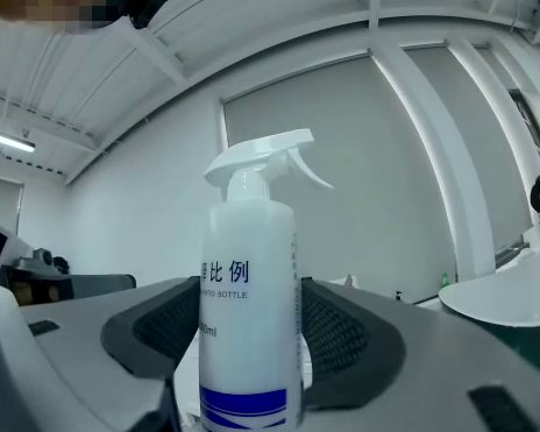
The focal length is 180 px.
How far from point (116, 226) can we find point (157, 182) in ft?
2.84

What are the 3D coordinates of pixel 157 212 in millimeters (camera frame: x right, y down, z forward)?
(-1039, -6, 1454)

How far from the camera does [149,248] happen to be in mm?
1456

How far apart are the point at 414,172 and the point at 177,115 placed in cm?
222.9

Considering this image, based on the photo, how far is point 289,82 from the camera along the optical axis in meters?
1.39

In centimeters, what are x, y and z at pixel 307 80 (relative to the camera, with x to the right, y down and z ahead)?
(38.4, -124.2, 134.6)

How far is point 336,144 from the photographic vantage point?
126.2 cm

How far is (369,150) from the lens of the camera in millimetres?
1195

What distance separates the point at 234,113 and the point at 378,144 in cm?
133.0

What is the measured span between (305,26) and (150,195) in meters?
2.15

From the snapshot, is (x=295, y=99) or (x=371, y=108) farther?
(x=295, y=99)

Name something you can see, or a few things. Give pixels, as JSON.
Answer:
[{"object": "spray bottle", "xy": [249, 274]}]

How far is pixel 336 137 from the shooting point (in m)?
1.26

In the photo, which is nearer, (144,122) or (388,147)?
(388,147)

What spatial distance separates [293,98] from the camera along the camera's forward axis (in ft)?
4.51

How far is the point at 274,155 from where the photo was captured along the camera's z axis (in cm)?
11.8

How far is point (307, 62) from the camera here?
1284 millimetres

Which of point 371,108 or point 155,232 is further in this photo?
point 155,232
